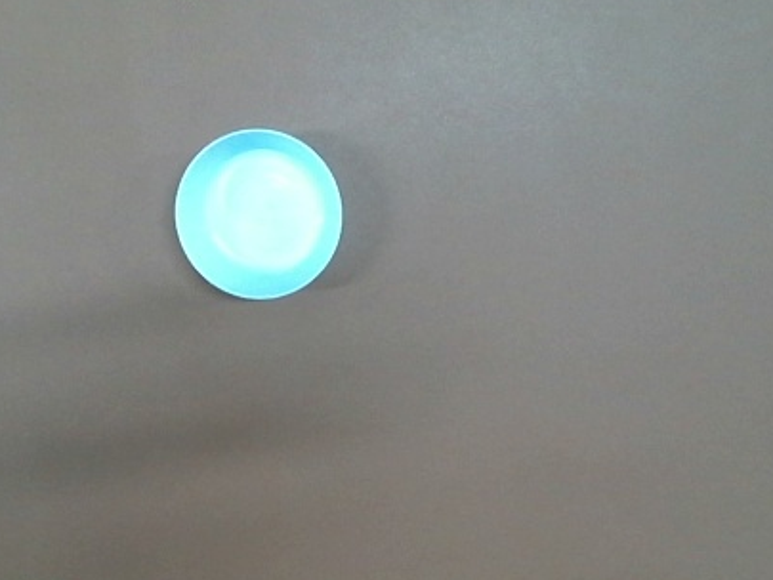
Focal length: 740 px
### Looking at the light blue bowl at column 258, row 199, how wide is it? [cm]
The light blue bowl at column 258, row 199: about 12.1 cm.

